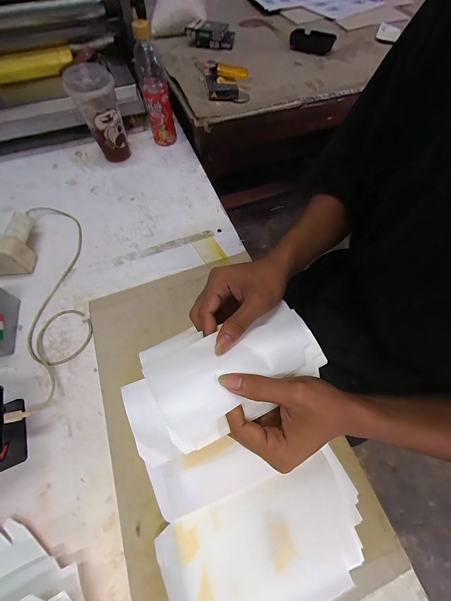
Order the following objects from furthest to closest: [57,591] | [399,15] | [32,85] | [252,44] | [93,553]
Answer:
[399,15]
[252,44]
[32,85]
[93,553]
[57,591]

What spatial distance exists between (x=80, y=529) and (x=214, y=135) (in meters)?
0.664

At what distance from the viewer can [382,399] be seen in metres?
0.246

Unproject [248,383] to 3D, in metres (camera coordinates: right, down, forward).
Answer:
(0.020, 0.072, 0.208)

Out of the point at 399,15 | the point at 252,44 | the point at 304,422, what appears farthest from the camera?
the point at 399,15

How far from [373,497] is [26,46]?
3.511 ft

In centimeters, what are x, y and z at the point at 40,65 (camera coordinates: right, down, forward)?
(-40.6, -51.5, 52.6)

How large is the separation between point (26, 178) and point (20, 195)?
0.054 m

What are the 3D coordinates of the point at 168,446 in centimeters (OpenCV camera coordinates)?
(-4.9, 12.6, 20.7)

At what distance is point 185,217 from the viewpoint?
18.87 inches

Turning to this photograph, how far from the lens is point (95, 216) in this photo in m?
0.497

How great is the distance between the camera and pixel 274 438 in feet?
0.652

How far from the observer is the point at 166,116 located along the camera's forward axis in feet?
1.789

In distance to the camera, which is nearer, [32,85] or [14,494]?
[14,494]

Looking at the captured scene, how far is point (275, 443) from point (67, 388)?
30.1cm

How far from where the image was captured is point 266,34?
0.689m

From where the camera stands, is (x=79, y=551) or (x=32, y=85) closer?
(x=79, y=551)

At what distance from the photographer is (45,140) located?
0.592 metres

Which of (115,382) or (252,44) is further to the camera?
(252,44)

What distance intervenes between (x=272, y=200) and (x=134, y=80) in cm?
104.9

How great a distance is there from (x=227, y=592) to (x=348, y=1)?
141.8cm

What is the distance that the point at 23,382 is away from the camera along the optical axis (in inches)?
13.44

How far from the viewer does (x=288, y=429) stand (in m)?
0.199
